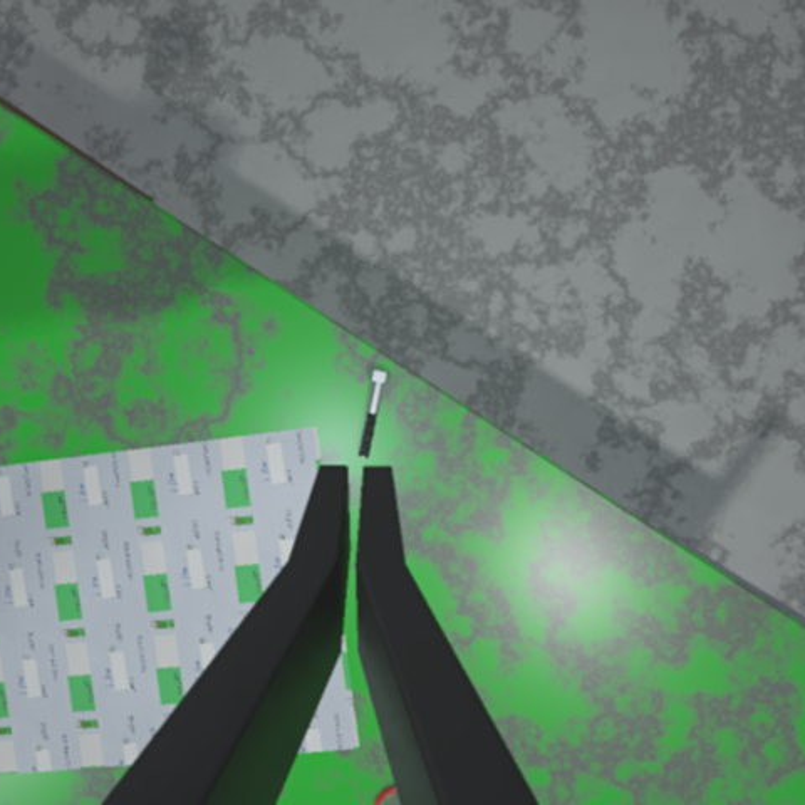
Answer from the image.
Looking at this photo, what's the depth of the bolt? Use cm. Roughly is fine. Format: JSON -> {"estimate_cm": 35}
what's the side-to-side gap from the fingers to the sheet of paper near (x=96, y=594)
Use cm. Roughly is fine. Format: JSON Positive means left. -> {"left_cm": 19}
Project the fingertip-to-sheet of paper vector onto the approach axis: how long is it? Use cm. Roughly is fine. Format: JSON -> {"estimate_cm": 19}
